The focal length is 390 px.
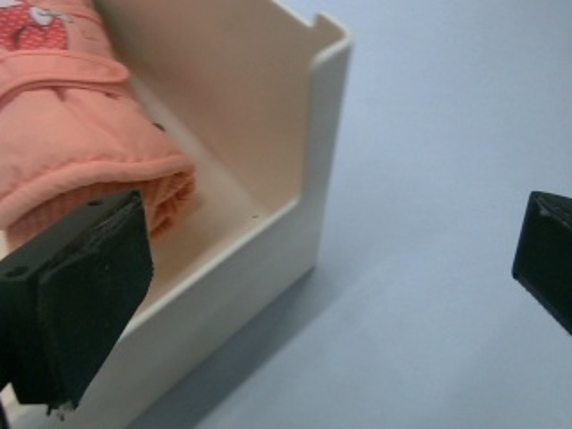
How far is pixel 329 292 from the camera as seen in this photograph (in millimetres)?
215

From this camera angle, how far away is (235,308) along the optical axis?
17.2cm

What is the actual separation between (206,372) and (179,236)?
0.077 metres

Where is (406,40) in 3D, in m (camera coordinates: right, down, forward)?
(0.100, -0.145, 0.315)

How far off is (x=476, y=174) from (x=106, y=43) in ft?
0.764

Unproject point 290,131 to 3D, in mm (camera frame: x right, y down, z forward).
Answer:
(2, -33, 155)

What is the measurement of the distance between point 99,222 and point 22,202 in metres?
0.093

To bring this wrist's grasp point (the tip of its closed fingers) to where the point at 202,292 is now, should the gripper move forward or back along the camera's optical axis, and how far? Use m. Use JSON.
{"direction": "forward", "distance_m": 0.025}

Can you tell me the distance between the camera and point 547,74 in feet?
0.980

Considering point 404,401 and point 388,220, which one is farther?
point 388,220

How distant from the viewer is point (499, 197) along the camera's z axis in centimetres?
24.4

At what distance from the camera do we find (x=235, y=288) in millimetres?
156

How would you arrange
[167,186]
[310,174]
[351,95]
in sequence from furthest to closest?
[351,95] > [167,186] > [310,174]

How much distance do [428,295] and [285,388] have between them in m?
0.092

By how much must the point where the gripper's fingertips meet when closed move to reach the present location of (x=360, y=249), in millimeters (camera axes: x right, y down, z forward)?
(28, 18, 116)

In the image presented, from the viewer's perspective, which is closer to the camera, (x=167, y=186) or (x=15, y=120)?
(x=15, y=120)

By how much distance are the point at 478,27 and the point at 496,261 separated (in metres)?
0.218

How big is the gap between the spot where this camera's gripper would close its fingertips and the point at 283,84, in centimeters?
5.6

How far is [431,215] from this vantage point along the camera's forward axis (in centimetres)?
23.8

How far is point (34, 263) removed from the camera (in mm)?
63

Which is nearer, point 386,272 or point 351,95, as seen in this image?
point 386,272

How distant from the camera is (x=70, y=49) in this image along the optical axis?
182mm

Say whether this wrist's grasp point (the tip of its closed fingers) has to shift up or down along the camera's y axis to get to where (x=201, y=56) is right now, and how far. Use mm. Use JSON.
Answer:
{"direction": "up", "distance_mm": 73}

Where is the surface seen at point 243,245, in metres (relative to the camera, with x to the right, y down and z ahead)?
(-0.014, 0.011, 0.133)

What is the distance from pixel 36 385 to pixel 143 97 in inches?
9.54

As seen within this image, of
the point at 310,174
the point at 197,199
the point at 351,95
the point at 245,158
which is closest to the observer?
the point at 310,174

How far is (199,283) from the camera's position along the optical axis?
0.129 meters
